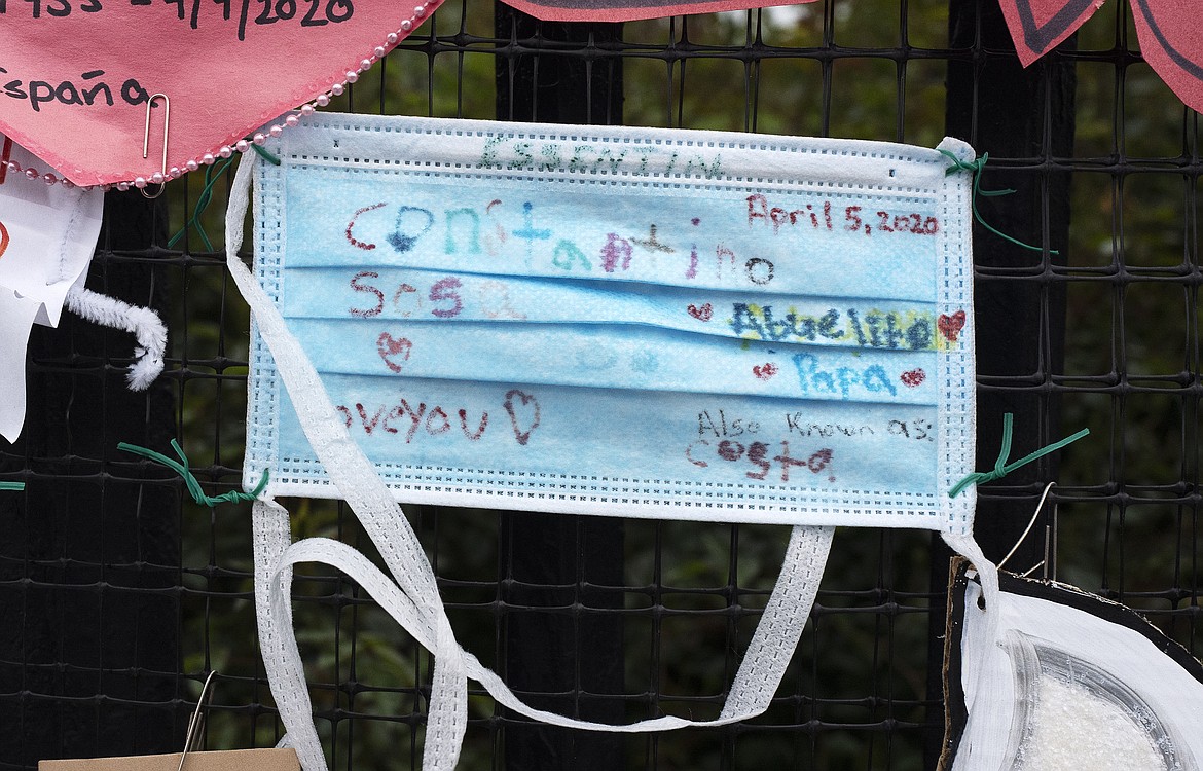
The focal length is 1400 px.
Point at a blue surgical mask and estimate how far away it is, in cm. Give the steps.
Pixel: (625, 321)
Opposite edges: (264, 285), (969, 358)
Size in pixels = √((969 − 264)² + (358 − 285)²) = 709 px
Physical size ≈ 17.4 cm
Depth = focal length × physical size / size in pixels = 1400 × 17.4 / 709 = 34.4 cm
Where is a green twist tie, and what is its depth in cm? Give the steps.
Pixel: (191, 479)
Opposite edges: (119, 444), (254, 500)
Size in pixels = √((254 − 119)² + (500 − 444)²) = 146 px
Physical size ≈ 3.6 cm
Depth = focal length × physical size / size in pixels = 1400 × 3.6 / 146 = 34.5 cm
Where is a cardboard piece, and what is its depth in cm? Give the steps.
Pixel: (191, 764)
Opposite edges: (37, 766), (299, 762)
Size in pixels = √((299 − 37)² + (766 − 762)²) = 262 px
Physical size ≈ 6.4 cm
Depth = focal length × physical size / size in pixels = 1400 × 6.4 / 262 = 34.2 cm
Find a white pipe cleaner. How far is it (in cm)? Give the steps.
Pixel: (130, 324)
Opposite edges: (76, 285), (161, 366)
Size in pixels = √((161 − 76)² + (366 − 285)²) = 117 px
Physical size ≈ 2.9 cm
Depth = focal length × physical size / size in pixels = 1400 × 2.9 / 117 = 34.7 cm
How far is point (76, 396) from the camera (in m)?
0.374
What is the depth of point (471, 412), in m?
0.345
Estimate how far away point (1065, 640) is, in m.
0.345
